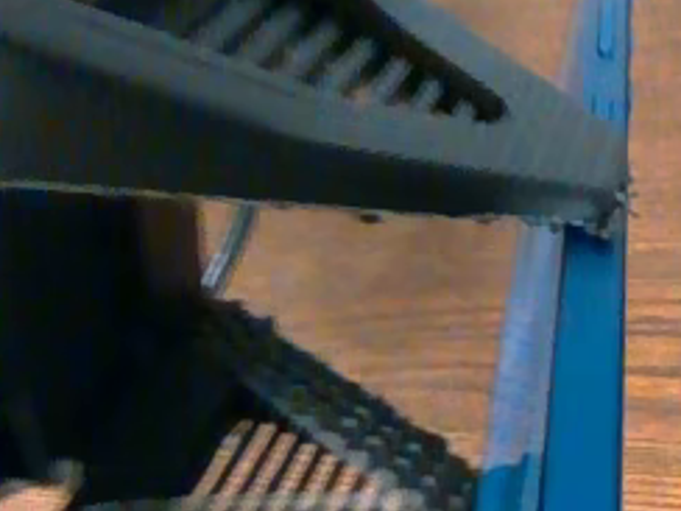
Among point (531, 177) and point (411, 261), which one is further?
point (411, 261)

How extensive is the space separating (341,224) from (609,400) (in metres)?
0.227

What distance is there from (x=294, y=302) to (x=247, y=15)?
203 millimetres

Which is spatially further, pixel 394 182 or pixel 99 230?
pixel 99 230

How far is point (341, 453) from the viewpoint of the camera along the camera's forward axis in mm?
166

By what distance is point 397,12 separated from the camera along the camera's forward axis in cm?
11.2

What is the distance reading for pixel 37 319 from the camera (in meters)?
0.152

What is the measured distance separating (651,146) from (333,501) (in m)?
0.160

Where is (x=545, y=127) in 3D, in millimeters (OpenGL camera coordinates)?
(24, 15, -105)

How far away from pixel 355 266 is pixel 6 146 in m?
0.218

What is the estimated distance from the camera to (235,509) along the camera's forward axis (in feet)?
0.522

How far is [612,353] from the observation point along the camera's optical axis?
96 mm

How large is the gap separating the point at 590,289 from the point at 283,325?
0.220 meters

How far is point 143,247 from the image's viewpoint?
0.174m

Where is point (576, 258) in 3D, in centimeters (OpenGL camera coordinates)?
(2.8, 0.0, -10.5)

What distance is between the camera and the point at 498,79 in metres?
0.108

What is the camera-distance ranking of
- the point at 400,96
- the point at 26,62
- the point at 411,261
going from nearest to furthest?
the point at 26,62 < the point at 400,96 < the point at 411,261

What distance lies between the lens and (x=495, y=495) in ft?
0.518

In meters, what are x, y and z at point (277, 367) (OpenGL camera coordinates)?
(-0.011, -0.022, -0.181)

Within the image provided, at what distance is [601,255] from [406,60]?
0.111 ft

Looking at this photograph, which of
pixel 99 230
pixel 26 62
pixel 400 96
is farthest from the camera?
pixel 99 230

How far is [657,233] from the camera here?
256 mm

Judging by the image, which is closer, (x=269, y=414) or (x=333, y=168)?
(x=333, y=168)
